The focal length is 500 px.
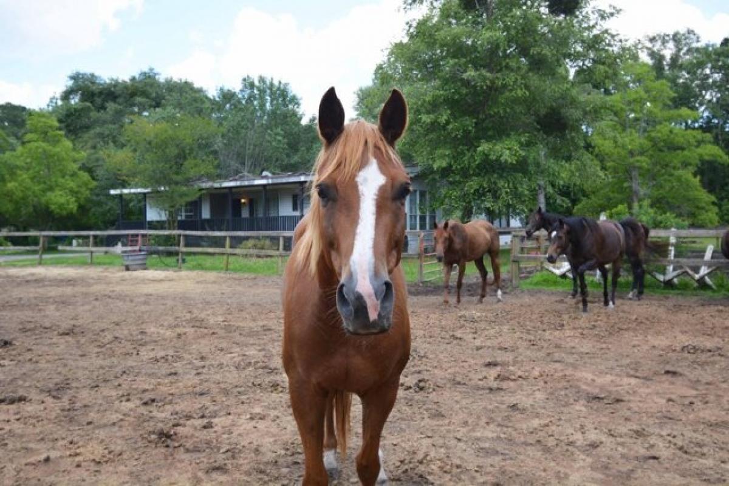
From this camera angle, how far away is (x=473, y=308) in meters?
9.52

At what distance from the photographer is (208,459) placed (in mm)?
3281

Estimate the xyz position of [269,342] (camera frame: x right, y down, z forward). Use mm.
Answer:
(-1240, 1295, 6570)

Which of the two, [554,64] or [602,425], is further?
[554,64]

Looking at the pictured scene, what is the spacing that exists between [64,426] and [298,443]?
181cm

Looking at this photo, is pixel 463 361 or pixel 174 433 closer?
pixel 174 433

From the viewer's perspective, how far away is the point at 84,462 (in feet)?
10.6

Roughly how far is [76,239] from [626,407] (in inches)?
1344

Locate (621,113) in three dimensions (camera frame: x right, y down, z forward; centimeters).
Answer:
(1331, -673, 2612)

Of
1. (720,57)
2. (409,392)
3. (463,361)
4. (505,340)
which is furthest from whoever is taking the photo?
(720,57)

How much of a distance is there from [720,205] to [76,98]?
55111 mm

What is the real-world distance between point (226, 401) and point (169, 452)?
97 cm

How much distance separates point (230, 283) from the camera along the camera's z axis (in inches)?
527

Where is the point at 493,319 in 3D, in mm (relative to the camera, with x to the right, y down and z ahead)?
(2138, 1273, 8344)

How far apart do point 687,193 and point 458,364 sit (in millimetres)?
24317

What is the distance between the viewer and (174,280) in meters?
14.0

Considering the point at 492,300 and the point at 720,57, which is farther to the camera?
the point at 720,57

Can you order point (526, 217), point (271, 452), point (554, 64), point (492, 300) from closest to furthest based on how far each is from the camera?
1. point (271, 452)
2. point (492, 300)
3. point (554, 64)
4. point (526, 217)

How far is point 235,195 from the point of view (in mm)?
27312

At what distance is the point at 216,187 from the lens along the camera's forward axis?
24438 mm

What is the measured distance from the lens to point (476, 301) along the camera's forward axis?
34.8 feet

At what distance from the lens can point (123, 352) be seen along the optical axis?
6.12 m

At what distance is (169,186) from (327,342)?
2221cm
